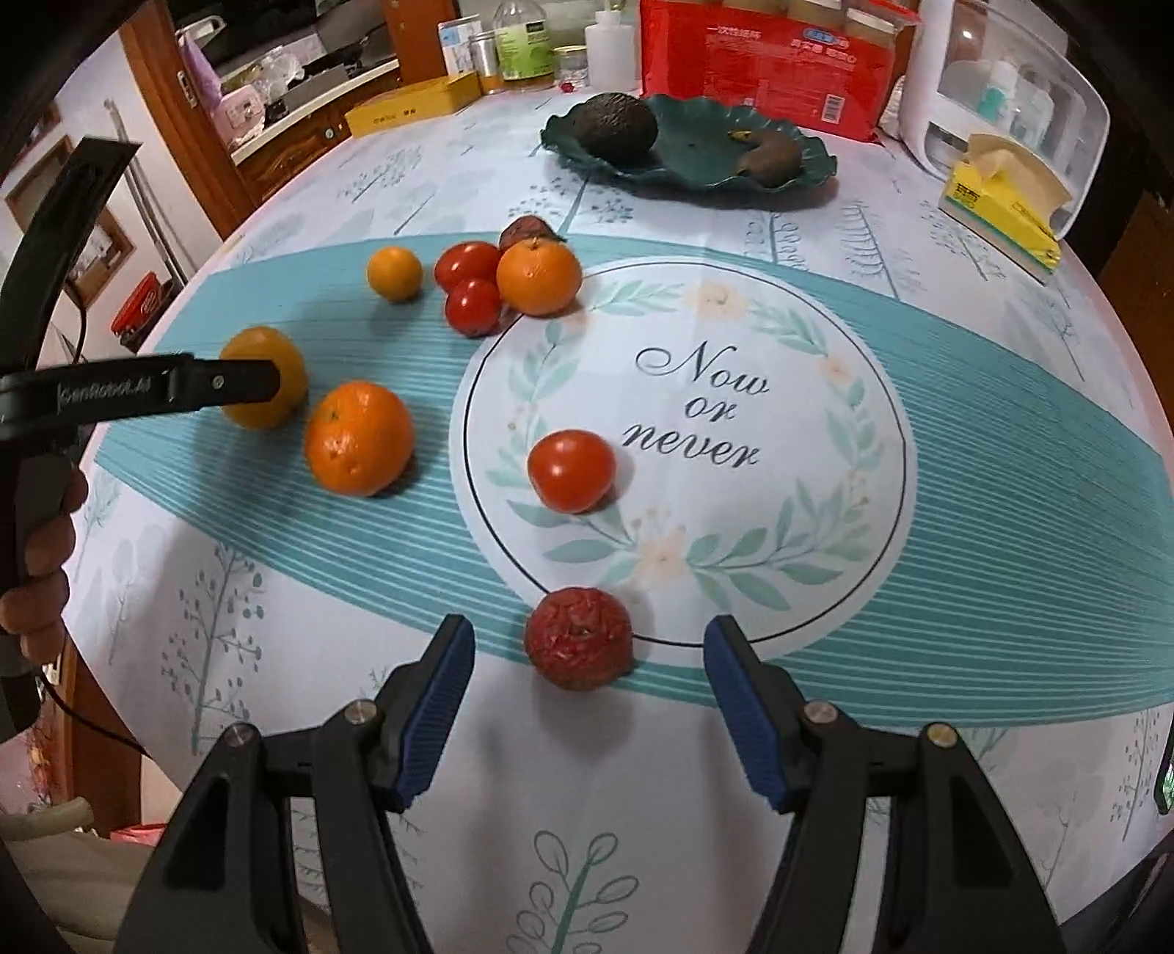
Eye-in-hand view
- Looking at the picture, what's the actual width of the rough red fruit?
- 3.1 centimetres
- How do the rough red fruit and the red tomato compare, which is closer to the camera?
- the rough red fruit
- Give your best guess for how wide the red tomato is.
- 2.9 centimetres
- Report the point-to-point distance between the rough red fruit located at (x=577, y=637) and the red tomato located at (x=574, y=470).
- 5.3 centimetres
